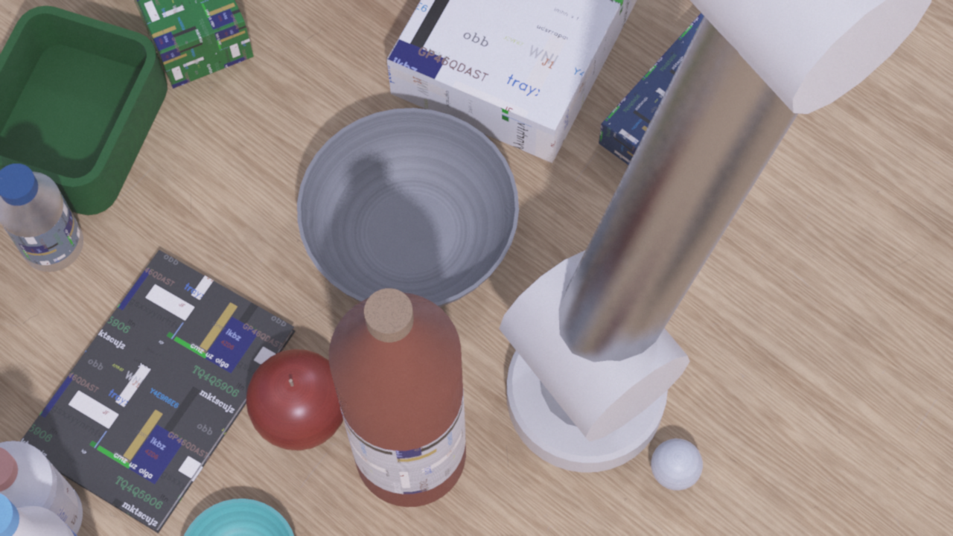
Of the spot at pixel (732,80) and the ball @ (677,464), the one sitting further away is the ball @ (677,464).
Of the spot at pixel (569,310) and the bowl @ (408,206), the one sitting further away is the bowl @ (408,206).
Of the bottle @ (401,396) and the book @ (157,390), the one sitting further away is the book.
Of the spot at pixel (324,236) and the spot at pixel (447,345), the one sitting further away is the spot at pixel (324,236).
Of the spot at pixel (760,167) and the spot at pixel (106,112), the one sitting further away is the spot at pixel (106,112).
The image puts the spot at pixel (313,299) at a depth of 5 ft.
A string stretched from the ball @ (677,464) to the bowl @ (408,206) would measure 1 ft.
